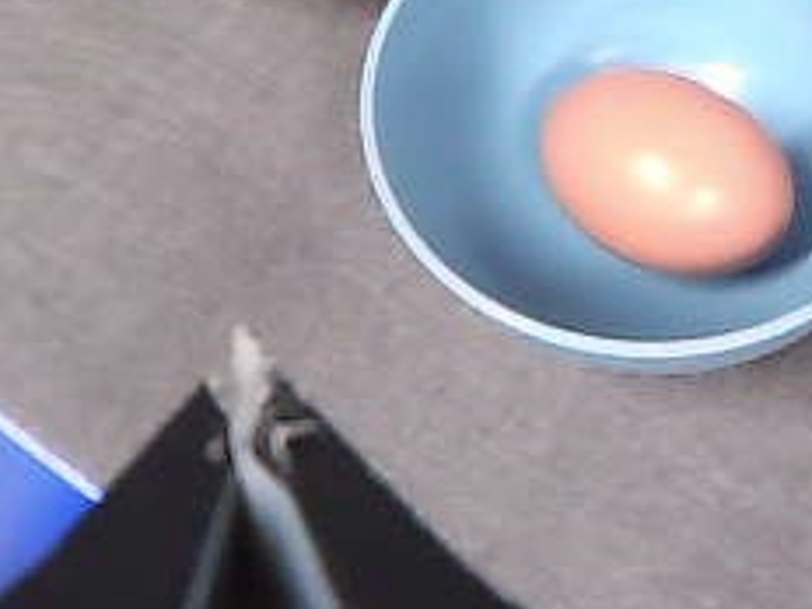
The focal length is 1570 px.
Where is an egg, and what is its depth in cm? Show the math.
Position in the image: (659, 169)
Edge pixels: (546, 113), (787, 233)
Apparent size = sqrt((787 - 546)**2 + (233 - 113)**2) = 269 px
Physical size ~ 5.7 cm
Depth = focal length * physical size / apparent size = 1570 * 5.7 / 269 = 33.3 cm
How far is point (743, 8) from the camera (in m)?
0.372
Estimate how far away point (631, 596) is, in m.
0.333
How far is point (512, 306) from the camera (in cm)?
33.7
